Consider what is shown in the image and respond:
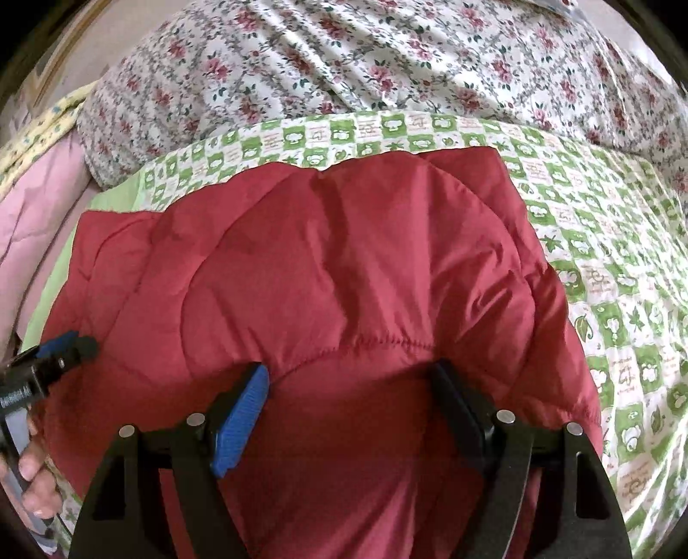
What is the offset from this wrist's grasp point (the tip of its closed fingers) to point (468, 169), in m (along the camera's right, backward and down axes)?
(0.071, -0.006, -0.111)

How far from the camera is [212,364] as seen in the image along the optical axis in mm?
109

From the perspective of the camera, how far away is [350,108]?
358mm

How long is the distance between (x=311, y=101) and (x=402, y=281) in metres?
0.396

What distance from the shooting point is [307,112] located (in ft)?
1.194

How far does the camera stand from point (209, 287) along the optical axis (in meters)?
0.124

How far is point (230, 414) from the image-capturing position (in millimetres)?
71

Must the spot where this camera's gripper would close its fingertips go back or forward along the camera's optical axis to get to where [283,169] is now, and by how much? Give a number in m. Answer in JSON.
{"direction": "forward", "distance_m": 0.039}

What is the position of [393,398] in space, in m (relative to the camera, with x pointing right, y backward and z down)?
(0.017, -0.097, 0.041)

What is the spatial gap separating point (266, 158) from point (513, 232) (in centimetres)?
38.6

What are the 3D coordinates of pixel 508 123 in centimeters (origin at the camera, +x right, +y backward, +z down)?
(26.8, -31.4, -28.5)

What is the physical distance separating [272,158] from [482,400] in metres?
0.419

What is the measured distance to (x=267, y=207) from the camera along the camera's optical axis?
143 mm

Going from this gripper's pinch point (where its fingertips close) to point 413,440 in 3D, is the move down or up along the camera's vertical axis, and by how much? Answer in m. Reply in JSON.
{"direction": "down", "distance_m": 0.018}

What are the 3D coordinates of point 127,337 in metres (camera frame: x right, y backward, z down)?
(-0.124, -0.108, 0.024)

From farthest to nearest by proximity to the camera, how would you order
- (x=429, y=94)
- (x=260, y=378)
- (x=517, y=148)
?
(x=429, y=94) > (x=517, y=148) > (x=260, y=378)

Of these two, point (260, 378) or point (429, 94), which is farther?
point (429, 94)

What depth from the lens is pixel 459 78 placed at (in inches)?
10.97

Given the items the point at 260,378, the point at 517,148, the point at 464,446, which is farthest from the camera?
the point at 517,148

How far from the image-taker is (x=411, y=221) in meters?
0.118

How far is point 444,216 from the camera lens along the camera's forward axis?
4.69 inches

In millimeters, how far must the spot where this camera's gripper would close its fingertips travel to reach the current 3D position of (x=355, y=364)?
27

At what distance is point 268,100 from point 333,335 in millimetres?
431

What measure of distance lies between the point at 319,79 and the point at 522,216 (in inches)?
15.33

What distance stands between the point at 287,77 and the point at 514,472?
1.604 feet

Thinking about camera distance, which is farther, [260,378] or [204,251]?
[204,251]
